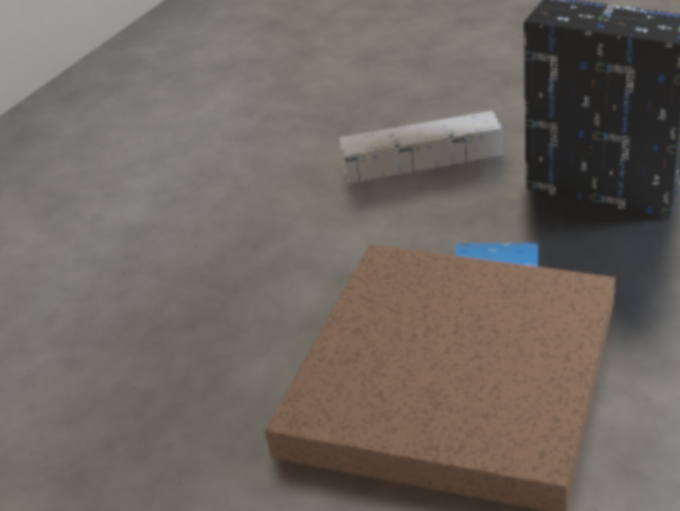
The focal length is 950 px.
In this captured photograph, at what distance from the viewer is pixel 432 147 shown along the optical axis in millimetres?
1091

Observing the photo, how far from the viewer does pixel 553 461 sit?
2.345ft

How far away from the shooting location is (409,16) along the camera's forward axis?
1.436 meters

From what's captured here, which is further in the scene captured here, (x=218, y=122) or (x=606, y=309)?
(x=218, y=122)

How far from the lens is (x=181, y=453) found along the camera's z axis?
82.4 cm

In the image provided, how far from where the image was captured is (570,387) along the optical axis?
770mm

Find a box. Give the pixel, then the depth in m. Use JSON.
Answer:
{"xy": [420, 146], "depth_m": 1.088}

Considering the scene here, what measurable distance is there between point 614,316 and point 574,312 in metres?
0.063

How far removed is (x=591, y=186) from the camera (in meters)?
1.004

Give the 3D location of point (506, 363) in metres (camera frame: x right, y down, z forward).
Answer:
(0.142, 0.092, 0.802)

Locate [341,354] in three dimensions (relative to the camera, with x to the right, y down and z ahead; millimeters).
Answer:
(2, 87, 839)

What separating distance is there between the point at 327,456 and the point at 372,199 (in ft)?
1.236

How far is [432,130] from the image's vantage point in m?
1.101

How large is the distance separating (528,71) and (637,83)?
0.375 feet

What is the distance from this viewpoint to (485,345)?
0.822m

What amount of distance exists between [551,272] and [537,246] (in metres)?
0.090
